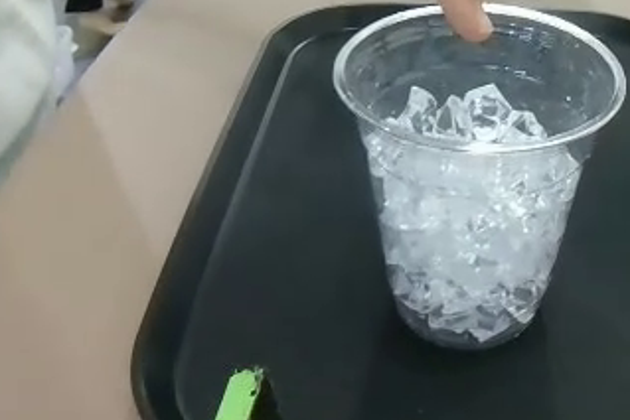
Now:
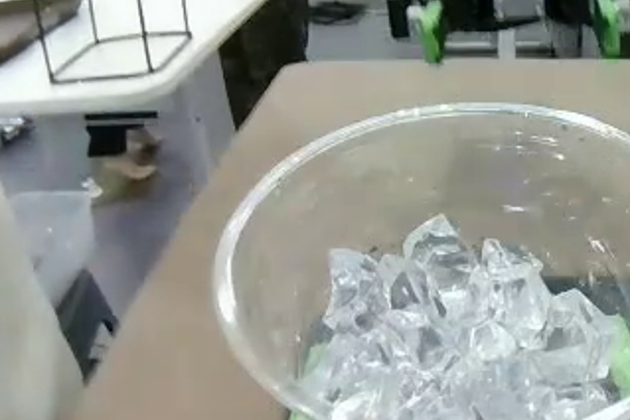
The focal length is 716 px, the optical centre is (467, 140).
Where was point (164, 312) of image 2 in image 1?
[148, 36]
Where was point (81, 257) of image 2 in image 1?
[62, 86]
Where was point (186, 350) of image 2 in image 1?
[165, 58]
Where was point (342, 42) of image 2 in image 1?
out of view
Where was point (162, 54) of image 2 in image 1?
out of view
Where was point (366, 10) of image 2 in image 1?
out of view
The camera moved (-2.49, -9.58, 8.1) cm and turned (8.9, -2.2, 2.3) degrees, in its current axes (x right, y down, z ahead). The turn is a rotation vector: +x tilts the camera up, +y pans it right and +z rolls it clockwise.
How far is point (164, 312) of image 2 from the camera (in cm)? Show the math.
Match in image 1: (148, 36)
Lens distortion: too large to triangulate
Estimated depth ≈ 40.1 cm
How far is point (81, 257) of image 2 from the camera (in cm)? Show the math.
Match in image 1: (62, 86)
Lens distortion: too large to triangulate
Estimated depth ≈ 116.5 cm
